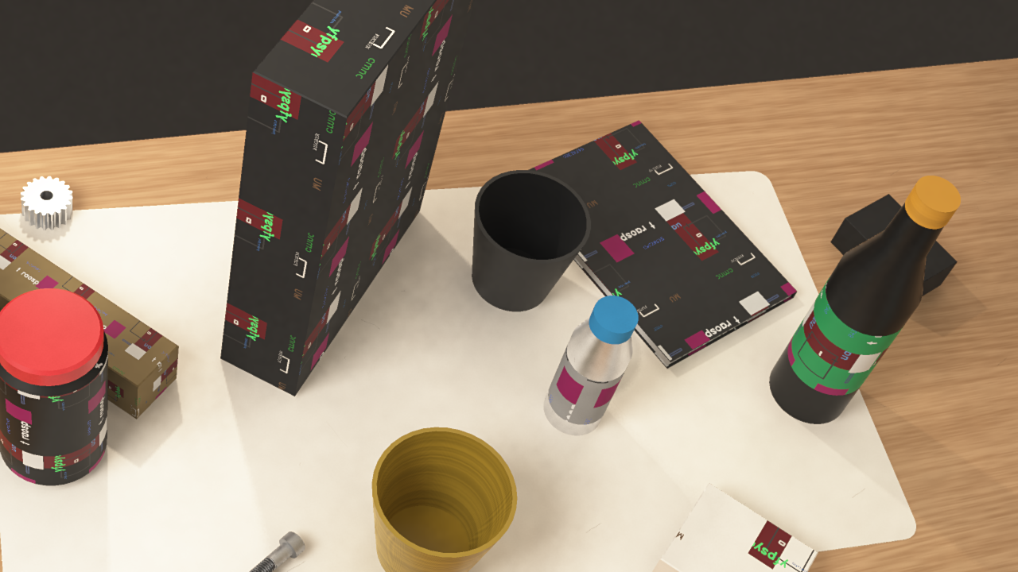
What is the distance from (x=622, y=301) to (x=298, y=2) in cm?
143.2

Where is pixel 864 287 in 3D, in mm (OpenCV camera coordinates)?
(235, 1, 1036)

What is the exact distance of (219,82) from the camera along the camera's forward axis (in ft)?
7.250

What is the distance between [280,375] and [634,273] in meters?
0.288

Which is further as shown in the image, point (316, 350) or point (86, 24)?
point (86, 24)

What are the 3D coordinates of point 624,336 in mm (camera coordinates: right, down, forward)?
(75, 33, 1016)

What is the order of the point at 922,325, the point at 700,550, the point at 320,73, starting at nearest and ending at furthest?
1. the point at 320,73
2. the point at 700,550
3. the point at 922,325

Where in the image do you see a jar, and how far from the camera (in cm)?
[52, 386], 90.5 cm

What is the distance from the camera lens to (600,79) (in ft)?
7.784

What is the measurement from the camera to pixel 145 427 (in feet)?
3.391

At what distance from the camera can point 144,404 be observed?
1.033 m

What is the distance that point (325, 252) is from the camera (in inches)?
37.47

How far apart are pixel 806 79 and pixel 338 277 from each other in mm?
538

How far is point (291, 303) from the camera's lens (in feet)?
3.259

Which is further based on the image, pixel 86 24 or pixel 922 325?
pixel 86 24

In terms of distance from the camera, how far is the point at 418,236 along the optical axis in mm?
1177

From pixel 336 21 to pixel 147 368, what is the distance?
0.899 ft

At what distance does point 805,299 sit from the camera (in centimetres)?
122.0
